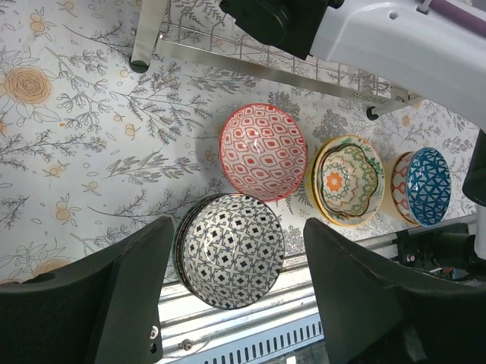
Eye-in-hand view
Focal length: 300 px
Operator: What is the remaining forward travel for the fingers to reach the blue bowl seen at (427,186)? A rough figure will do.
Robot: It's 22 centimeters.
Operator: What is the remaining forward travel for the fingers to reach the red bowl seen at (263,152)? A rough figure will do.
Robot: It's 21 centimeters.
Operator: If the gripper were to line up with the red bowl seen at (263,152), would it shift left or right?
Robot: Confirmed: right.
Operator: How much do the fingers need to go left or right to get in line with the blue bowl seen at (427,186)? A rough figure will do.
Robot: About 30 centimeters to the right.
